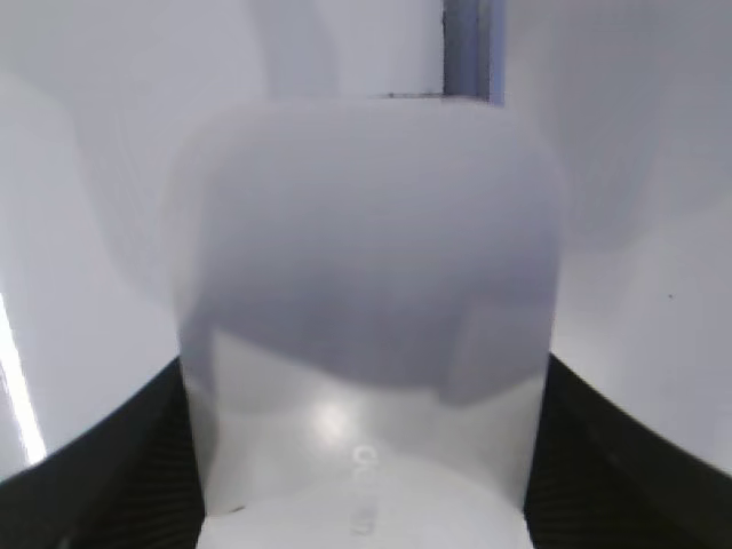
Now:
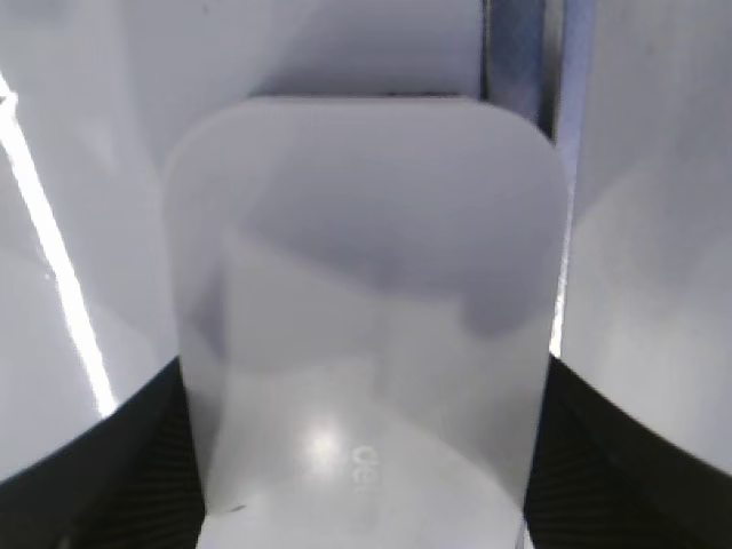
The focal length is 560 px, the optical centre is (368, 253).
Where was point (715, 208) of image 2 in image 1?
[590, 171]
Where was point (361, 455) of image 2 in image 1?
moved
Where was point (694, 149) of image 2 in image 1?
[573, 131]
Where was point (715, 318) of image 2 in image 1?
[599, 249]
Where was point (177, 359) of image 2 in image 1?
on the gripper
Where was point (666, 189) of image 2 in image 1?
[559, 157]
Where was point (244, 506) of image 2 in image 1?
moved
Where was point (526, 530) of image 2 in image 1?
moved
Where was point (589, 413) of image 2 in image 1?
on the gripper
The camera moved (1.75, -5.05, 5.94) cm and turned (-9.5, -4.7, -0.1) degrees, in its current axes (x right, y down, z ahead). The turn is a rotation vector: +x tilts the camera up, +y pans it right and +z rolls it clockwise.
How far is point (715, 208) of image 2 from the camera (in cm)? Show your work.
Match in image 1: (590, 171)
Lens distortion: small
Corrected for the turn = (590, 171) rotated by (9.5, 4.7, 0.1) degrees = (656, 68)
Parallax in y = 68 - 208 = -140 px
Pixels from centre = 68 - 253 = -185 px
Depth = (focal length * move down - pixels from centre * move ahead) / parallax = (560 * (-5.05) - (-185) * 5.94) / (-140) = (-2828 - (-1098.9)) / (-140) = -1729.1 / (-140) = 12.4 cm
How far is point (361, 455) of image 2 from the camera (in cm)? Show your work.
Match in image 1: it moved, so can't triangulate
Depth by eye ≈ 10.3 cm
